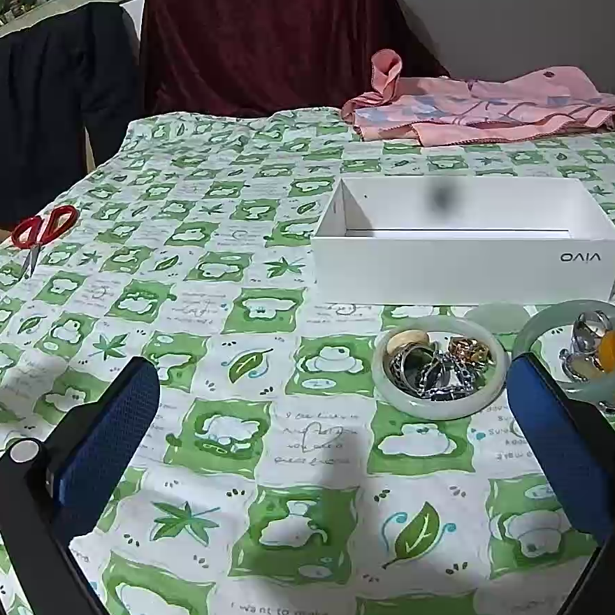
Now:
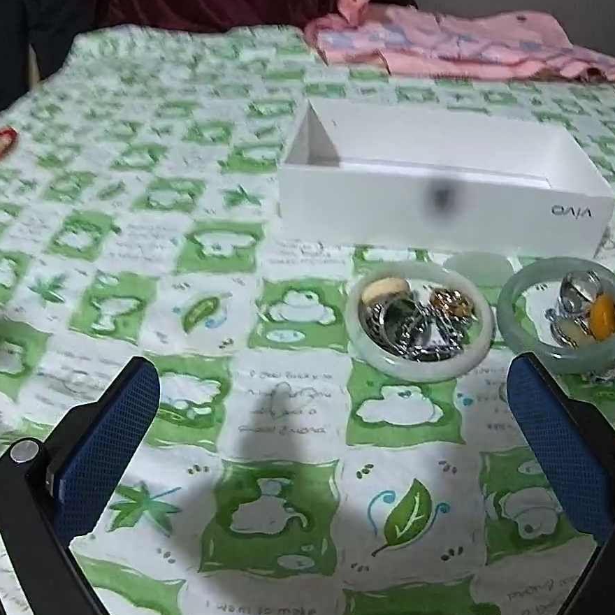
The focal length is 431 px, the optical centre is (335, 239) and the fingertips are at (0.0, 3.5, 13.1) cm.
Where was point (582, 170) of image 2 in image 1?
[595, 217]
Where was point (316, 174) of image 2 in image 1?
[347, 243]
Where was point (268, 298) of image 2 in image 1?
[305, 353]
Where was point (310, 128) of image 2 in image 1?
[344, 203]
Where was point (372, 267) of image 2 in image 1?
[398, 323]
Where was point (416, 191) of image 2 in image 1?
[439, 252]
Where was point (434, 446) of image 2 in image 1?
[446, 474]
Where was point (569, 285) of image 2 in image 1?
[583, 326]
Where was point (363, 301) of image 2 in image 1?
[387, 352]
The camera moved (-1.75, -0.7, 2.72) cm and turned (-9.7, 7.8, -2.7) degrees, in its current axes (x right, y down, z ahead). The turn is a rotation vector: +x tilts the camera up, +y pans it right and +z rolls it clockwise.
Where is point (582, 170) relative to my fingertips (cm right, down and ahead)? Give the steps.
In image 1: (595, 217)
Lens distortion: large, but it mostly cancels out here
Corrected for the turn = (595, 217) rotated by (9.7, -7.8, 2.7) degrees = (527, 157)
Shift in x = 527 - 582 = -55 px
Pixels from centre = 527 - 335 = 192 px
Depth = (focal length * move right - pixels from centre * move ahead) / shift = (431 * (-1.75) - 192 * 2.72) / (-55) = (-754.25 - 522.24) / (-55) = -1276.49 / (-55) = 23.2 cm
Right of the camera: about 15.2 cm
Down from the camera: about -4.3 cm
Offset = (right, down, depth) - fingertips = (15.2, -4.3, 23.2) - (0.0, 3.5, 13.1) = (15.2, -7.8, 10.1) cm
Is that point where the fingertips would close? no
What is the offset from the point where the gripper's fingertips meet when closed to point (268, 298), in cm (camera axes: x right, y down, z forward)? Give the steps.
In image 1: (305, 353)
Lens distortion: small
Corrected for the turn = (305, 353) rotated by (9.7, -7.8, 2.7) degrees = (243, 276)
Shift in x = 243 - 268 = -25 px
Pixels from centre = 243 - 335 = -92 px
Depth = (focal length * move right - pixels from centre * move ahead) / shift = (431 * (-1.75) - (-92) * 2.72) / (-25) = (-754.25 - (-250.24)) / (-25) = -504.01 / (-25) = 20.2 cm
Right of the camera = (x - centre x) * depth / focal length = (268 - 335) * 20.2 / 431 = -3.1 cm
Down from the camera = (y - centre y) * depth / focal length = (298 - 239) * 20.2 / 431 = 2.8 cm
Offset = (right, down, depth) - fingertips = (-3.1, 2.8, 20.2) - (0.0, 3.5, 13.1) = (-3.1, -0.7, 7.1) cm
Is that point where the fingertips would close? no
